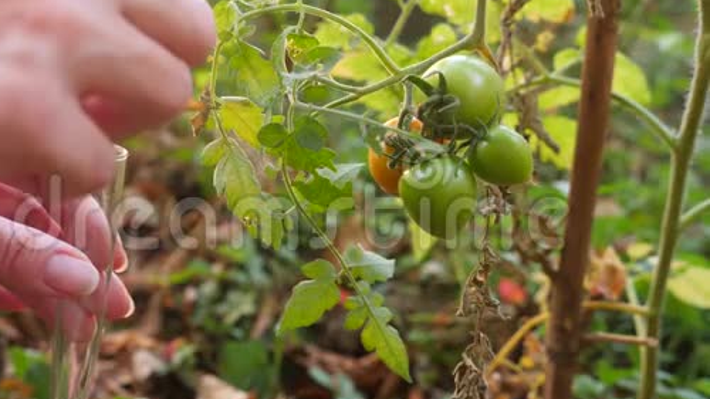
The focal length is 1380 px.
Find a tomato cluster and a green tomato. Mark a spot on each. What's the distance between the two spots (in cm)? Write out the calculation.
Tomato cluster: pixel (459, 151), depth: about 61.4 cm
Green tomato: pixel (465, 94), depth: about 59.2 cm
Offset across the image: about 2.4 cm
Depth offset = 61.4 - 59.2 = 2.2 cm
Straight-line distance = sqrt(offset across the image^2 + depth offset^2) = sqrt(2.4^2 + 2.2^2) = 3.3 cm
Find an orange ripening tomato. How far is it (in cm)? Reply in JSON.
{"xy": [382, 162], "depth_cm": 65.5}
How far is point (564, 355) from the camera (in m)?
0.812
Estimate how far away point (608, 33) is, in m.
0.759
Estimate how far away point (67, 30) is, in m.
0.477
